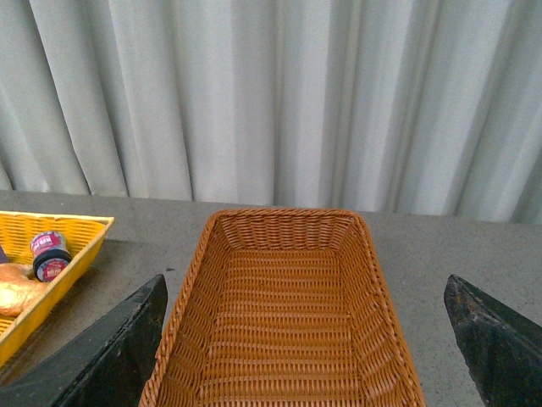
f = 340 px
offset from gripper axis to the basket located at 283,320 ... 1 centimeter right, then 27 centimeters down.
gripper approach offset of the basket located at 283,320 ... 22 centimeters.
